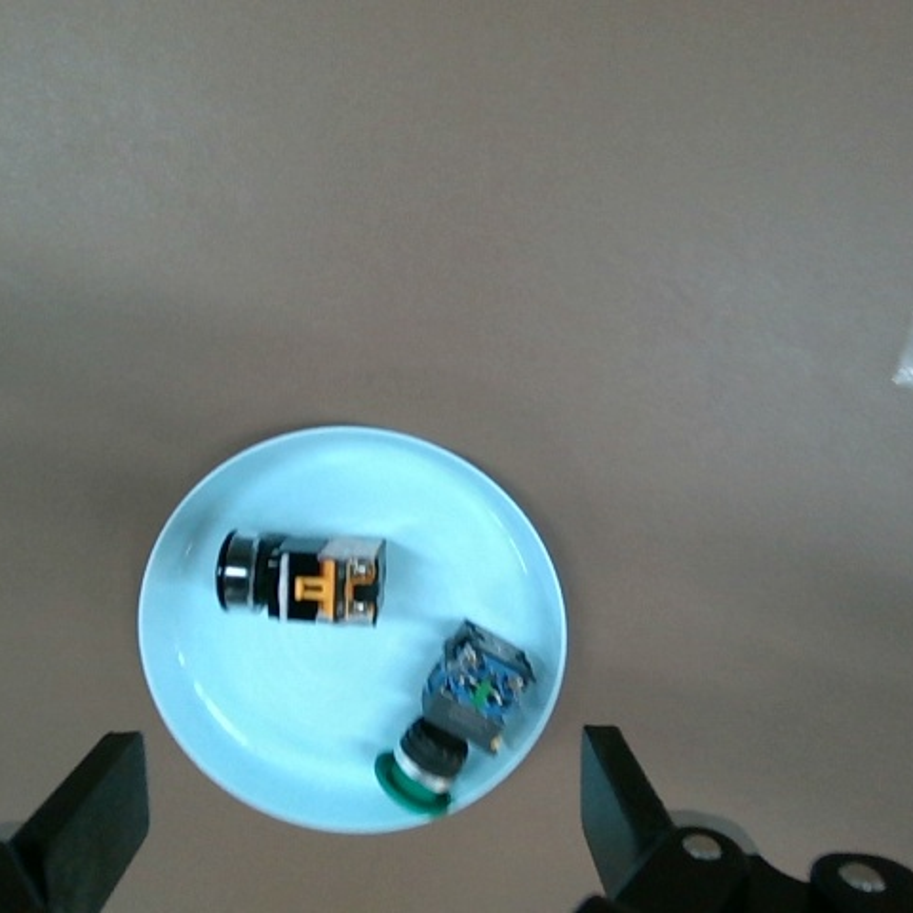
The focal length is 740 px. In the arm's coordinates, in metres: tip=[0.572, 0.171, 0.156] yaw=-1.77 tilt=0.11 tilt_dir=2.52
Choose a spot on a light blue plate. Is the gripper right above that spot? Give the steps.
Light blue plate: pixel (229, 695)
Spot straight below the gripper: (408, 536)
Error right in the image ≈ -0.084 m
Error up in the image ≈ -0.074 m
Image right, in the arm's axes = (cos(yaw), sin(yaw)) = (cos(-1.77), sin(-1.77)) = (-0.198, -0.980)
Image up, in the arm's axes = (-sin(yaw), cos(yaw)) = (0.980, -0.198)
Move = error right × image right + error up × image up = -0.084 × (-0.198, -0.980) + (-0.074) × (0.980, -0.198) = (-0.056, 0.097) m
New position = tip + move = (0.572, 0.171) + (-0.056, 0.097) = (0.516, 0.268) m
Distance to move = √((-0.056)² + 0.097²) = 0.112 m
Lined up (within 0.02 m)? 0.112 ≥ 0.02, so no
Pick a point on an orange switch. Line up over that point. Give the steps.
Orange switch: pixel (303, 575)
Spot straight below the gripper: (408, 536)
Error right in the image ≈ -0.040 m
Error up in the image ≈ -0.006 m
Image right, in the arm's axes = (cos(yaw), sin(yaw)) = (cos(-1.77), sin(-1.77)) = (-0.198, -0.980)
Image up, in the arm's axes = (-sin(yaw), cos(yaw)) = (0.980, -0.198)
Move = error right × image right + error up × image up = -0.040 × (-0.198, -0.980) + (-0.006) × (0.980, -0.198) = (0.002, 0.040) m
New position = tip + move = (0.572, 0.171) + (0.002, 0.040) = (0.574, 0.211) m
Distance to move = √(0.002² + 0.040²) = 0.040 m
Lined up before the move (within 0.02 m)? 0.040 ≥ 0.02, so no
